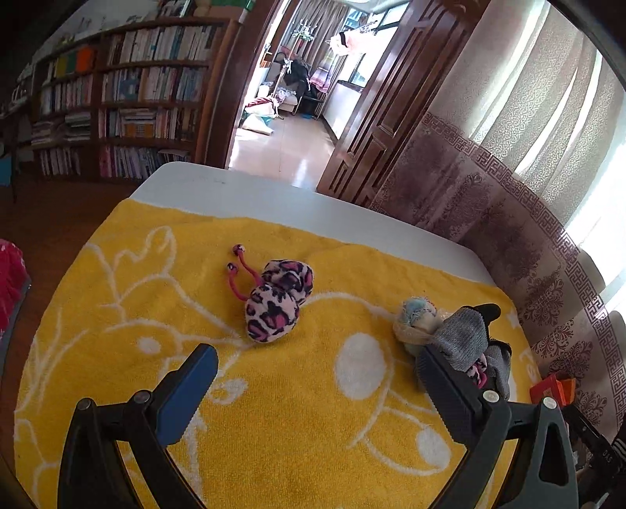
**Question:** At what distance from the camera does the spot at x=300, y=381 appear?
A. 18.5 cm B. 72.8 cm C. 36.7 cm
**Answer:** A.

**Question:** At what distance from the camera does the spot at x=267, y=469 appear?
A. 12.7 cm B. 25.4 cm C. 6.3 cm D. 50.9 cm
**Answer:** A.

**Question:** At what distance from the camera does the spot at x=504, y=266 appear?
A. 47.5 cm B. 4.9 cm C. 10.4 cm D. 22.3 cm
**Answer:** A.

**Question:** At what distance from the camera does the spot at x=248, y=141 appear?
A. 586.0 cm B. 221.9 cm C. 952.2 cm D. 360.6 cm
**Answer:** B.

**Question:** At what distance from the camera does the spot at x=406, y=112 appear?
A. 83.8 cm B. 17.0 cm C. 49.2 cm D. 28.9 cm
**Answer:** A.

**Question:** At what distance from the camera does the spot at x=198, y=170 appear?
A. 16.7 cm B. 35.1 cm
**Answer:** B.

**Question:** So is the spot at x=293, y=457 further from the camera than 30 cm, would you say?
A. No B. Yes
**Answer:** A.

